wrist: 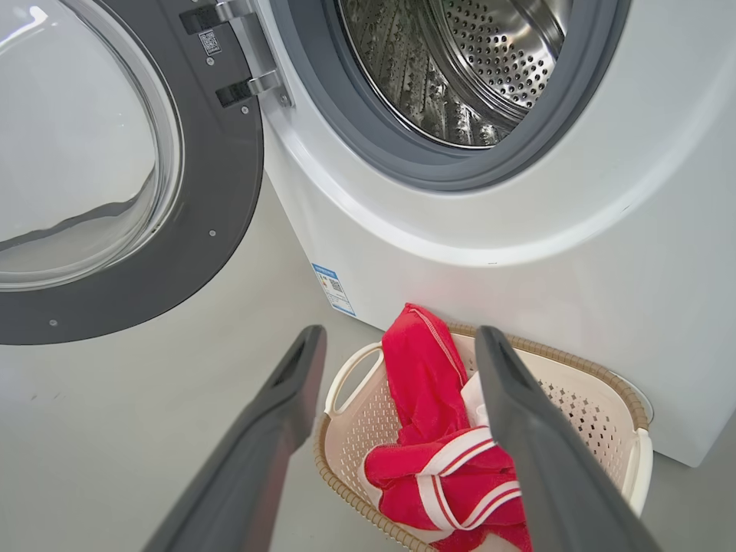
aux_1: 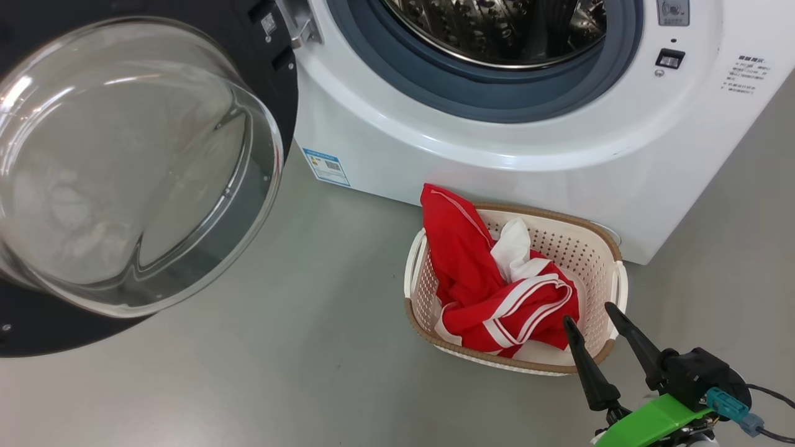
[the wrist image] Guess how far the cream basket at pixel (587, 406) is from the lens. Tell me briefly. Approximately 15.0 in.
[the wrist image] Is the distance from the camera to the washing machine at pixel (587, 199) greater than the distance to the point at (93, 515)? No
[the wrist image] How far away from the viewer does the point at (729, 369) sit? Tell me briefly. Estimated at 10.9 in.
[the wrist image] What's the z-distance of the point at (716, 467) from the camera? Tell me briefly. Approximately 14.8 in.
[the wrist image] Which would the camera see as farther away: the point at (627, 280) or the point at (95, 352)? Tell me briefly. the point at (95, 352)
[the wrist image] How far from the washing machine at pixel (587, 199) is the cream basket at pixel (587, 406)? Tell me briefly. About 8.8 in apart.
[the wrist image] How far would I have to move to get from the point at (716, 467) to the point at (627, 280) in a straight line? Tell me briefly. Around 11.3 in.
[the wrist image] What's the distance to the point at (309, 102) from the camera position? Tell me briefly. Somewhere near 18.6 in.
